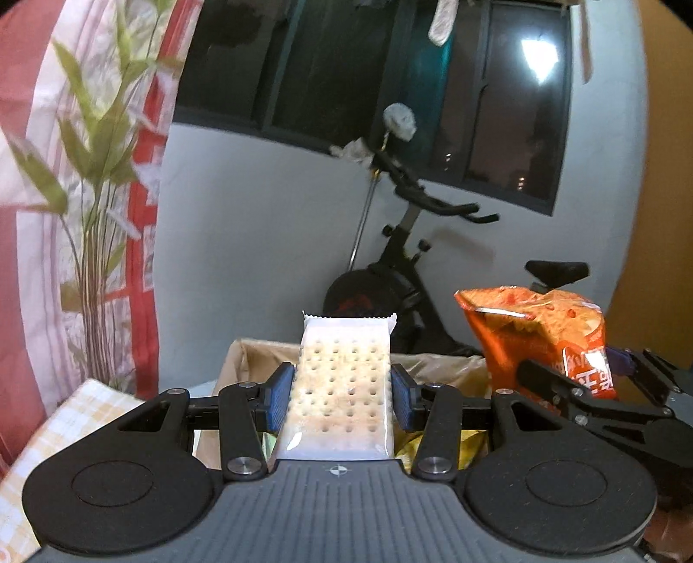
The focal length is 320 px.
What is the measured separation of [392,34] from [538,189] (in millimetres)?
1217

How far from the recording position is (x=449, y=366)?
12.74 inches

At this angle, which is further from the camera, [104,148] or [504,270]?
[504,270]

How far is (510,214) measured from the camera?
1.200m

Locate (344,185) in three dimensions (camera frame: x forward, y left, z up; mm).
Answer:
(1475, -33, 515)

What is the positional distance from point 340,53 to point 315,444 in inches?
68.56

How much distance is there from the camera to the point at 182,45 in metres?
0.464

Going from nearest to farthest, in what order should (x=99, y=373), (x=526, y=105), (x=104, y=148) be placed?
1. (x=104, y=148)
2. (x=99, y=373)
3. (x=526, y=105)

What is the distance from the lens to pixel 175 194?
2.857 feet

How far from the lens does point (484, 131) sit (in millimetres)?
1323

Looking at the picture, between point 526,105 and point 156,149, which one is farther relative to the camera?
point 526,105

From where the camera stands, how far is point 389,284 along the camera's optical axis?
129.6cm

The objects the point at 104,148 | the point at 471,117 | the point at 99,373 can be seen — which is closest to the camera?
the point at 104,148

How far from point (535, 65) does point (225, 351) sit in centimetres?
197.2

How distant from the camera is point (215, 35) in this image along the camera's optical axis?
85.4 centimetres

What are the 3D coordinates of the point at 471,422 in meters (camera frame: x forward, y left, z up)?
(0.089, -0.042, -0.040)

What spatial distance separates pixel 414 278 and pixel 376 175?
63.8 cm

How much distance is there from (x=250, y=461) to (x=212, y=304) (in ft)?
3.746

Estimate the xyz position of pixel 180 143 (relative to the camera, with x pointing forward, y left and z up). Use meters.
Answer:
(0.824, 0.476, 0.457)

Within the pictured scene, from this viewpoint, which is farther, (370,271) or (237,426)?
(370,271)

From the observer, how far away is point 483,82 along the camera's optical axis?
1.261 metres

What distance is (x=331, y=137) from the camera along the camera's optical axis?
144.5cm

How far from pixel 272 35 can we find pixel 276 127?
1.449ft
